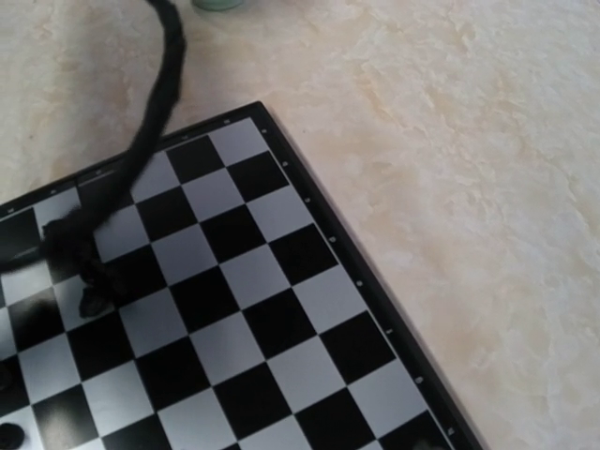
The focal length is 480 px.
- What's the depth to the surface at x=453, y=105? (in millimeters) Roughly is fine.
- 368mm
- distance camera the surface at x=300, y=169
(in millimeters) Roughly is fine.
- 312mm
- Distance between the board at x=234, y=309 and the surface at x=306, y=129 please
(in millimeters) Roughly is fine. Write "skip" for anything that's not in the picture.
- 152mm
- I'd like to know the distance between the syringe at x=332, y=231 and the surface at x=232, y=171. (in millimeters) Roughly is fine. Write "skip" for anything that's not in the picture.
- skip
